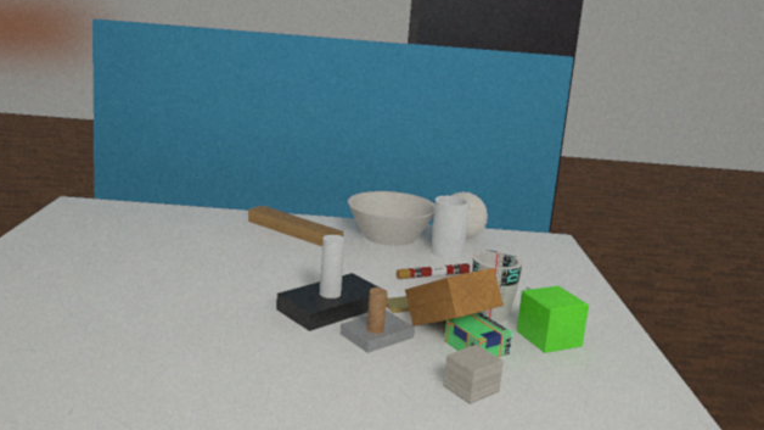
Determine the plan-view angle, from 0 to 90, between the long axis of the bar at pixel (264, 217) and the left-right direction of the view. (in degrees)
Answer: 34
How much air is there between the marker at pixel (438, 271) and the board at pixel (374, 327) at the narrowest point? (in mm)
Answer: 108
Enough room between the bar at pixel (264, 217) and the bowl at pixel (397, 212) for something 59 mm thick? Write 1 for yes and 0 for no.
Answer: 0
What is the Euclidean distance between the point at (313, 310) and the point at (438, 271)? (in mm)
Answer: 209
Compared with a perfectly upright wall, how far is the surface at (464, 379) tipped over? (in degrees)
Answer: 0
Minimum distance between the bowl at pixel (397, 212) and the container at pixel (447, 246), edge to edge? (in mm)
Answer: 6
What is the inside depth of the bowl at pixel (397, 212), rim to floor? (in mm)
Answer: 45
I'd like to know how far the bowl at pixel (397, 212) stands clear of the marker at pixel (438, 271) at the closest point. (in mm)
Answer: 82
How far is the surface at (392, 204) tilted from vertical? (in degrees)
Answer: 28
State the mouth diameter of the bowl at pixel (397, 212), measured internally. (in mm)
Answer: 115
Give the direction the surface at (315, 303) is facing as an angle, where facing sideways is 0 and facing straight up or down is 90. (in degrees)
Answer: 90
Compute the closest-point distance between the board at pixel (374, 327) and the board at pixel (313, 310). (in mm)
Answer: 22
